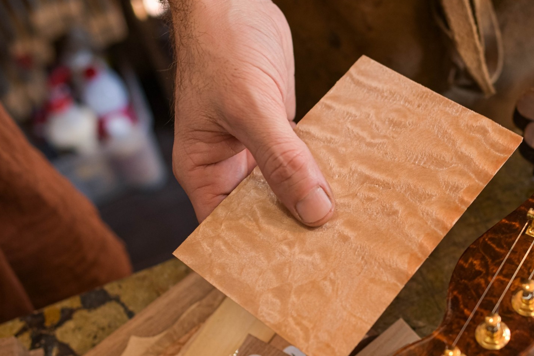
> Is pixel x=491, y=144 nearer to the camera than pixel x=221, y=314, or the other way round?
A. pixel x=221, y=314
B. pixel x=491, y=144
B
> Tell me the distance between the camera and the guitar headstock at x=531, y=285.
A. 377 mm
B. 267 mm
B
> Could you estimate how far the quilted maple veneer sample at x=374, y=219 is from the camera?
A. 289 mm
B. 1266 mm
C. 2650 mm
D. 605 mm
A
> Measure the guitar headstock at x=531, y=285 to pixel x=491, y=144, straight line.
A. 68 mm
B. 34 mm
A
